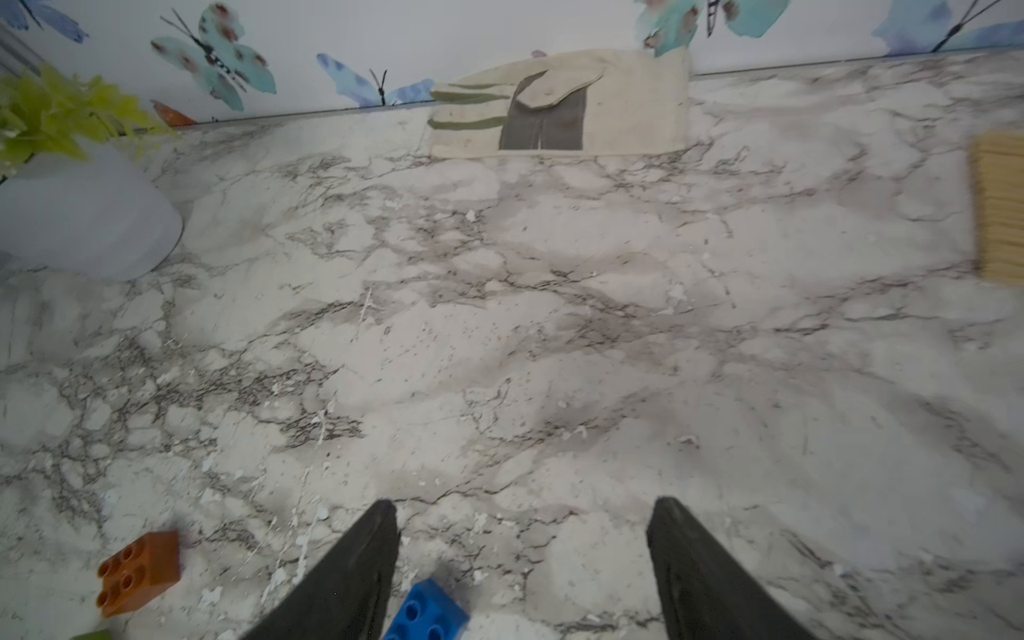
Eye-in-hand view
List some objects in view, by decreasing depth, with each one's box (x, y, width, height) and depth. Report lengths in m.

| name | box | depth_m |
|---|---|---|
| beige cloth | [430, 47, 259, 111] | 0.321 |
| orange toy brick | [96, 531, 84, 87] | 0.223 |

